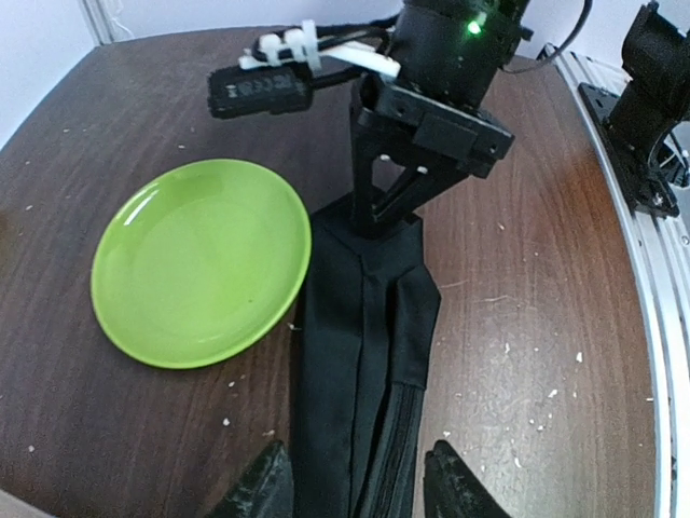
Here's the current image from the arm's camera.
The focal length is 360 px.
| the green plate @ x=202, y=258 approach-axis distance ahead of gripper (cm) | 14 |
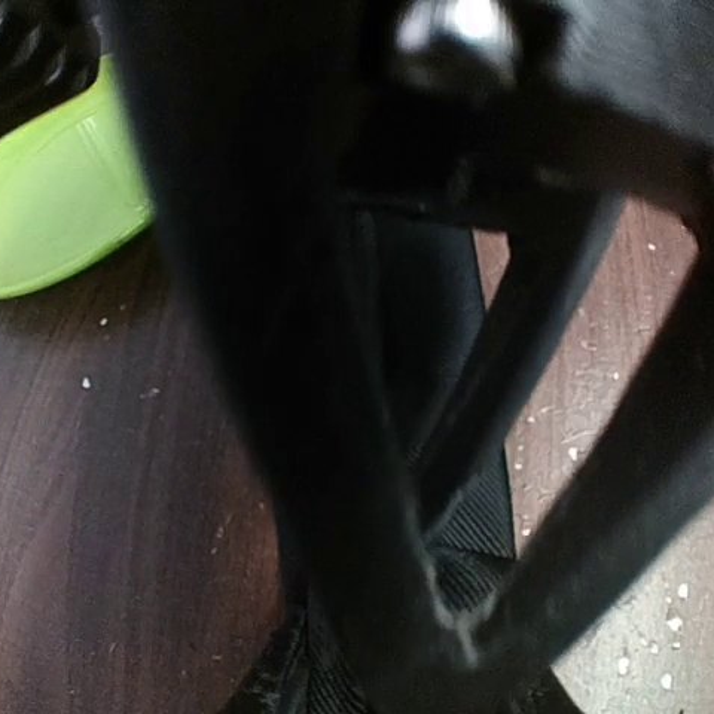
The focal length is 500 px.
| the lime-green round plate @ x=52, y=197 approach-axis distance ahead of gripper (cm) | 12 |
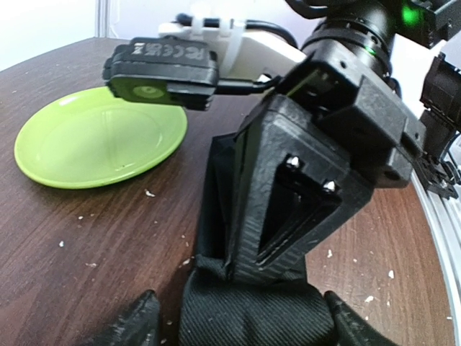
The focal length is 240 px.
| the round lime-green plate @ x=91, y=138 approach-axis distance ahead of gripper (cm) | 12 |
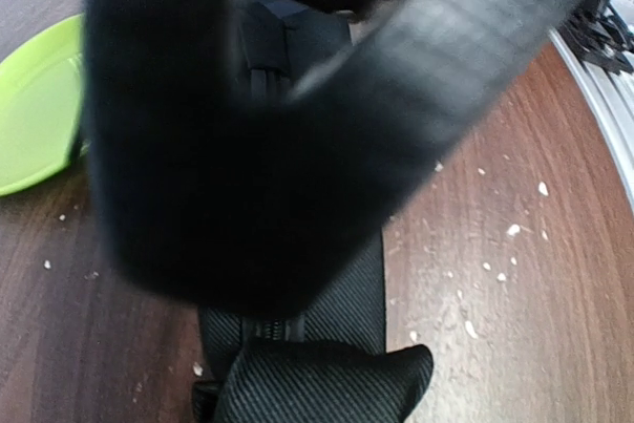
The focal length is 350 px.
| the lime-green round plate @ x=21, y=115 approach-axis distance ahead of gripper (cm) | 10 |
